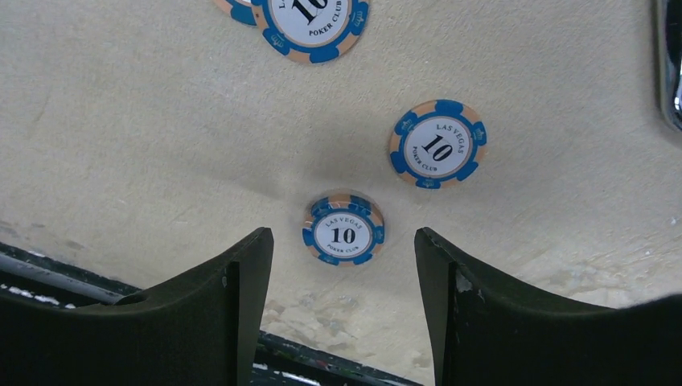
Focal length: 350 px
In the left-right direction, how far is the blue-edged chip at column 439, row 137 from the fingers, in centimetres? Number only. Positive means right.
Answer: 3.9
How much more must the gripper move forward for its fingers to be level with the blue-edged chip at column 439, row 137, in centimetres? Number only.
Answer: 2.8
